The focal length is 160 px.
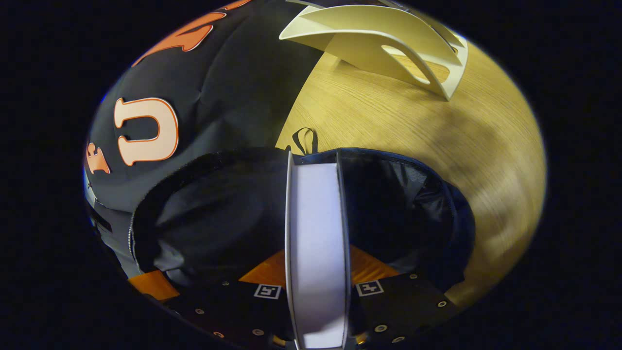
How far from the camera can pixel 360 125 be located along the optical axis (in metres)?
0.272

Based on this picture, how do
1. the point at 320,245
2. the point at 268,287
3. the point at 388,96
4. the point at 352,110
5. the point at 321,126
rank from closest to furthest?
1. the point at 268,287
2. the point at 320,245
3. the point at 388,96
4. the point at 352,110
5. the point at 321,126

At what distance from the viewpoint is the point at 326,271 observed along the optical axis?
80mm

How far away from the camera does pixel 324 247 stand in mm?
89

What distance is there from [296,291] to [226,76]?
0.497m

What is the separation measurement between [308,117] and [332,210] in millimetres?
390

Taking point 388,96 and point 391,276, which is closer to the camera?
point 391,276

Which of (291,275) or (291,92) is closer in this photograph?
(291,275)

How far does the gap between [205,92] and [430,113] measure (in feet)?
1.692

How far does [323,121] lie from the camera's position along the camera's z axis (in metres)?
0.365

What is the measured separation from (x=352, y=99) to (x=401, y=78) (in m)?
0.124

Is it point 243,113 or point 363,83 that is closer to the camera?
point 363,83

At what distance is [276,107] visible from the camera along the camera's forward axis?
0.465 m

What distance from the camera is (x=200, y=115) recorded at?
33.3 cm

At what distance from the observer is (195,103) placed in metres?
0.293

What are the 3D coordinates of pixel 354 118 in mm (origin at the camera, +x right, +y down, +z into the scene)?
(86, -139, 285)

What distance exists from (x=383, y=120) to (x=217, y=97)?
1.422ft

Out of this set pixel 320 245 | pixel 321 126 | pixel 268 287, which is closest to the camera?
pixel 268 287

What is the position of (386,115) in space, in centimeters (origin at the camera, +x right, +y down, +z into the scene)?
(12.8, -12.4, 22.6)

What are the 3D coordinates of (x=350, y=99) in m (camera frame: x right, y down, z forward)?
(0.084, -0.195, 0.289)

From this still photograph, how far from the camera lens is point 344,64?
11.47 inches

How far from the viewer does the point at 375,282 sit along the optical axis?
0.062 m

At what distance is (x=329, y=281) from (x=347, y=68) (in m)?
0.444
